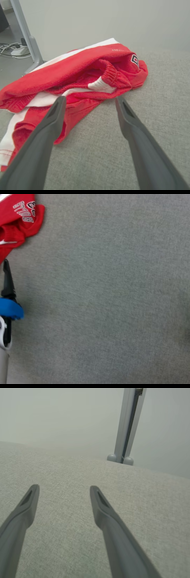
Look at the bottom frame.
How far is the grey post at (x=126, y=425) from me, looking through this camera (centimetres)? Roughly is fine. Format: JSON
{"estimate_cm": 52}

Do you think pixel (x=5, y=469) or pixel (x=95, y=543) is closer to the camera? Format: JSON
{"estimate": "pixel (x=95, y=543)"}

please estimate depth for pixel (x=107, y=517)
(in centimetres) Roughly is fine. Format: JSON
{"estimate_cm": 8}

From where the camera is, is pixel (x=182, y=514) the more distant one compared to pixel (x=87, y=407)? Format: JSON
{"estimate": false}

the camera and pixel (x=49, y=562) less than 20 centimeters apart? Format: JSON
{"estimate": true}

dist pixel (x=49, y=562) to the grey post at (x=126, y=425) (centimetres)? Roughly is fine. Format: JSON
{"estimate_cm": 52}

